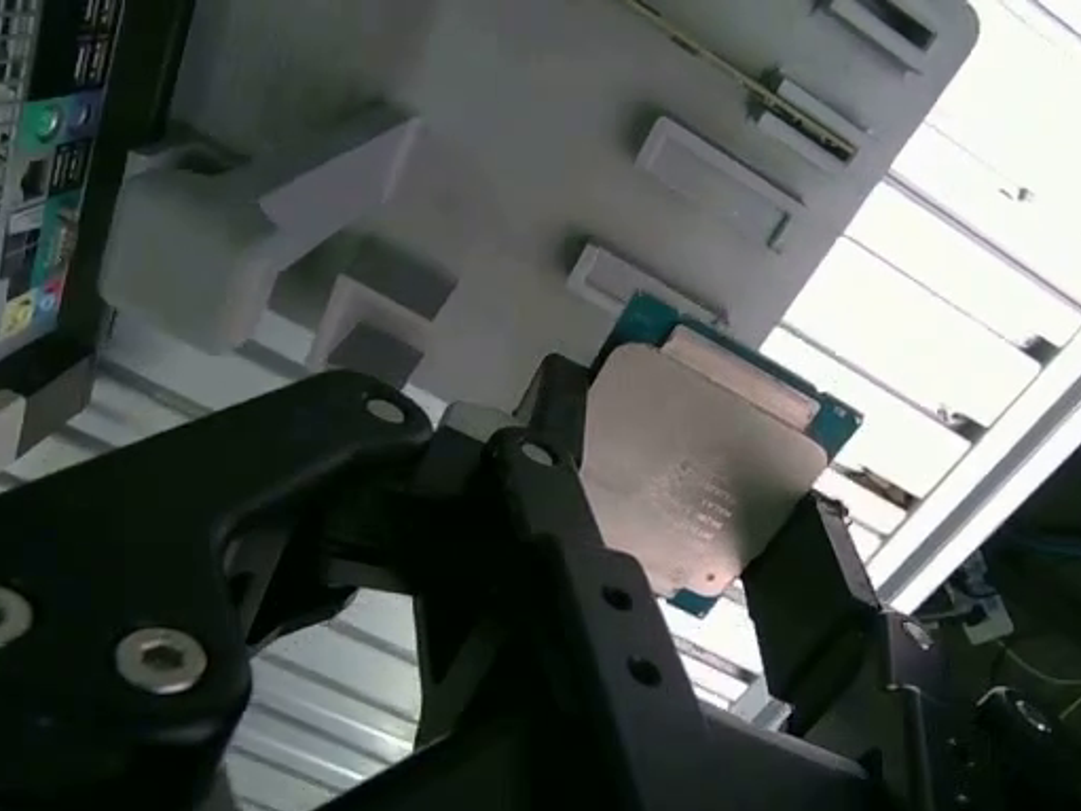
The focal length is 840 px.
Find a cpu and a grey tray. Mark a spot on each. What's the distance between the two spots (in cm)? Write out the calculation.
Cpu: at (699, 479), depth ~ 14.6 cm
Grey tray: at (483, 128), depth ~ 27.7 cm
Gap in the image plane ~ 13.5 cm
Depth gap = 27.7 - 14.6 = 13.1 cm
Distance = sqrt(gap in the image plane**2 + depth gap**2) = sqrt(13.5**2 + 13.1**2) = 18.8 cm
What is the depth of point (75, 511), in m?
0.068
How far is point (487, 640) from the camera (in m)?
0.093
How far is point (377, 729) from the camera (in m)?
0.446
